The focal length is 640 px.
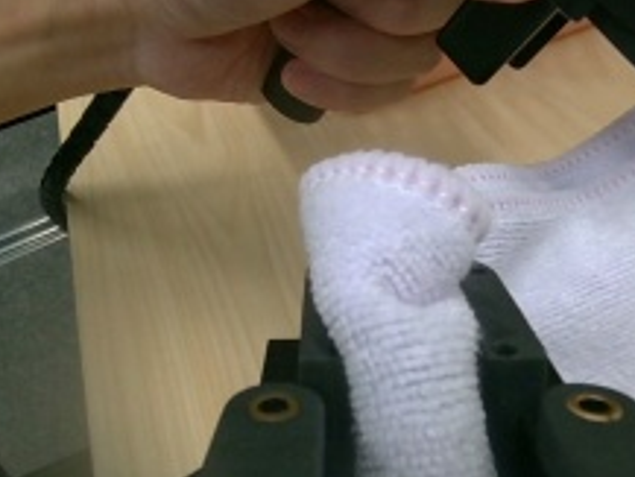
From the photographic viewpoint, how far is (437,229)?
94mm

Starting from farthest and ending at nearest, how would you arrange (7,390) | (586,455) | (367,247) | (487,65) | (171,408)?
1. (7,390)
2. (171,408)
3. (487,65)
4. (367,247)
5. (586,455)

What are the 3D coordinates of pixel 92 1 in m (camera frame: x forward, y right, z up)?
(0.188, -0.065, 0.068)

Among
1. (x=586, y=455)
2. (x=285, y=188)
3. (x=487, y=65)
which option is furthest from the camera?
(x=285, y=188)

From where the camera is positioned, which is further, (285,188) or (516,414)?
(285,188)

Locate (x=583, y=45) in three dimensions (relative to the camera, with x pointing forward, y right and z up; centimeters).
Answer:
(30.8, 12.9, 9.4)

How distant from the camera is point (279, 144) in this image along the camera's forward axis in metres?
0.306

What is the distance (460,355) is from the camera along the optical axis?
8.0cm

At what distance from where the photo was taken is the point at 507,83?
0.988 feet

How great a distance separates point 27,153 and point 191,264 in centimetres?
147.2

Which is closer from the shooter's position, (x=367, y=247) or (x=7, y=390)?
(x=367, y=247)

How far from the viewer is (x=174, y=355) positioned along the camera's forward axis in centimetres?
23.6

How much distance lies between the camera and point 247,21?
178mm

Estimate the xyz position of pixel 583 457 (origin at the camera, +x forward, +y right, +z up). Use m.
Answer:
(0.061, 0.026, -0.022)

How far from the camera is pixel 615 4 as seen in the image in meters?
0.136

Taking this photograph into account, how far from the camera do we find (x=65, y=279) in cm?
125.6

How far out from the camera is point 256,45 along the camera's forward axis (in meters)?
0.196

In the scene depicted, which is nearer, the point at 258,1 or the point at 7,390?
the point at 258,1

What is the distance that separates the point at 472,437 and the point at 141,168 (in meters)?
0.268

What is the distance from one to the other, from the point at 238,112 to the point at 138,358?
144 millimetres

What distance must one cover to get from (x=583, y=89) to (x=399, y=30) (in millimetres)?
153

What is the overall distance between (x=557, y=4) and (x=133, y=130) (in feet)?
0.819

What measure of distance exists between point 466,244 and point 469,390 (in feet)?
0.084
